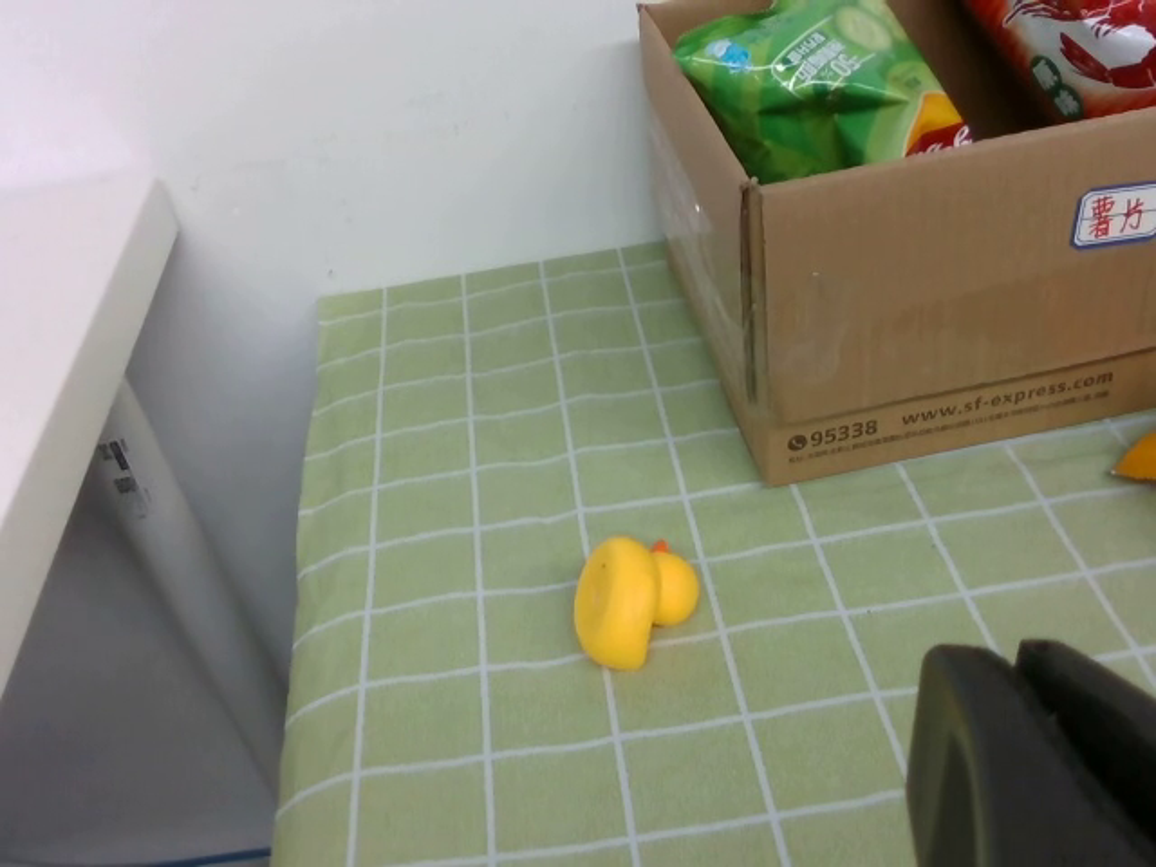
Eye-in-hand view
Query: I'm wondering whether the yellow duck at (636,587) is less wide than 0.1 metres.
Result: yep
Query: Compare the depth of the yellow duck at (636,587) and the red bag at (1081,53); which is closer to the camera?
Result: the yellow duck
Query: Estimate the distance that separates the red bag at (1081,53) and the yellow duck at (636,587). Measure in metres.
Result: approximately 0.337 metres
